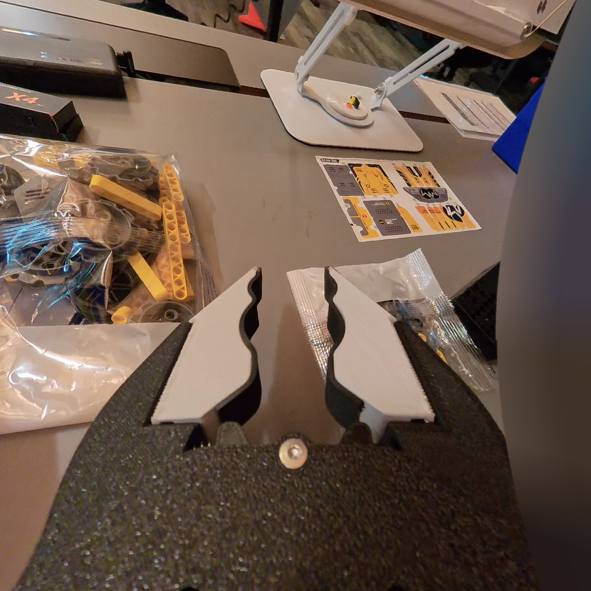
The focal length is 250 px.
more remote of the spot at (314, 26) and the spot at (42, 99): The spot at (314, 26).
straight-line distance the spot at (335, 139) to the spot at (92, 139): 26.0 cm.
the grey table at (256, 178) camera range: 24.9 cm.
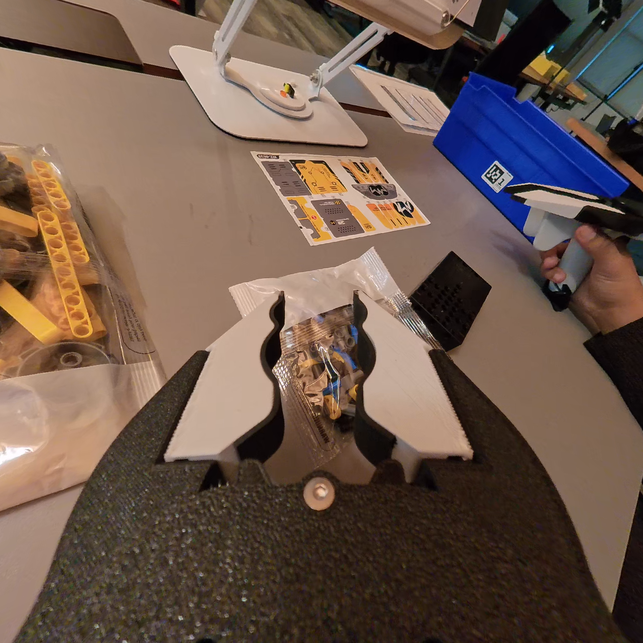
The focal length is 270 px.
more remote of the black perforated box at (448, 309) and the sticker sheet at (341, 195): The sticker sheet.
straight-line distance the black perforated box at (448, 309) to the grey table at (174, 195): 24.6 cm.
the grey table at (174, 195) camera range: 21.3 cm.
